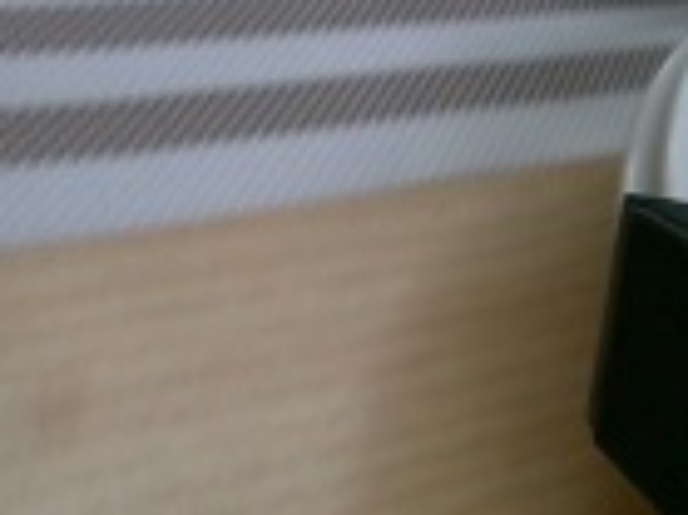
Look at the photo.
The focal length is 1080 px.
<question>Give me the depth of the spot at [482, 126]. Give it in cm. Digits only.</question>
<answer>22.3</answer>
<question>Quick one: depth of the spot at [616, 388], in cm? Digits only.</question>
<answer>10.4</answer>
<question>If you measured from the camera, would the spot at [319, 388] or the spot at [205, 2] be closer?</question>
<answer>spot at [319, 388]</answer>
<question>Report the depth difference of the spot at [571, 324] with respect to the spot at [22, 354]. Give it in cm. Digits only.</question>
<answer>5.5</answer>
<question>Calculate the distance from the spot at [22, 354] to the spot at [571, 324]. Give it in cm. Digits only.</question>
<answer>10.0</answer>
